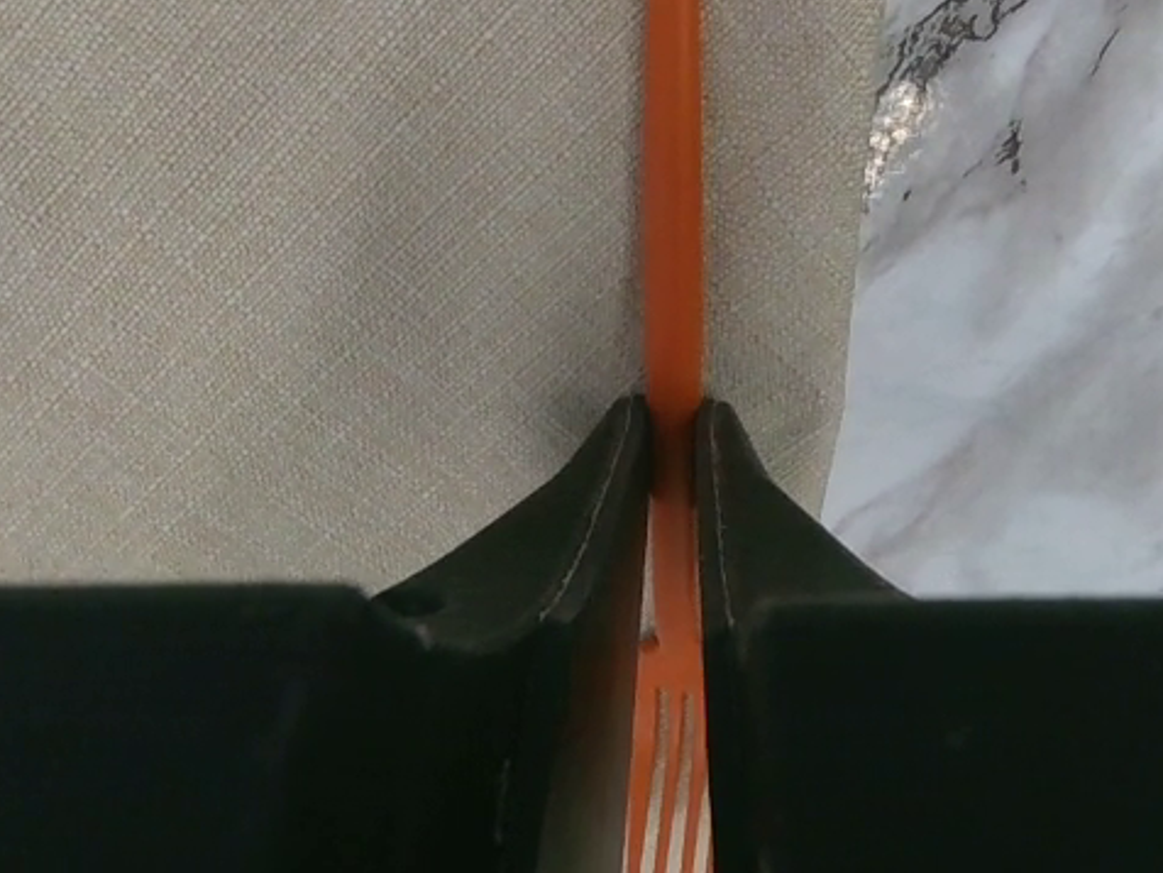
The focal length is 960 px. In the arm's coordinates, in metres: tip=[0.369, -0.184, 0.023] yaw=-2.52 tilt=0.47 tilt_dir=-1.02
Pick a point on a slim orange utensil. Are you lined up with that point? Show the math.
Slim orange utensil: pixel (668, 795)
Going straight down, the gripper lands at: (674, 412)
Gap right in the image: about -0.002 m
Gap up in the image: about -0.077 m
Image right, in the arm's axes = (cos(yaw), sin(yaw)) = (cos(-2.52), sin(-2.52)) = (-0.813, -0.582)
Image up, in the arm's axes = (-sin(yaw), cos(yaw)) = (0.582, -0.813)
Move = gap right * image right + gap up * image up = -0.002 * (-0.813, -0.582) + (-0.077) * (0.582, -0.813) = (-0.043, 0.064) m
New position = tip + move = (0.369, -0.184) + (-0.043, 0.064) = (0.326, -0.120) m
Length of the move = sqrt((-0.043)^2 + 0.064^2) = 0.077 m
Lined up (within 0.02 m)? 0.077 >= 0.02, so no
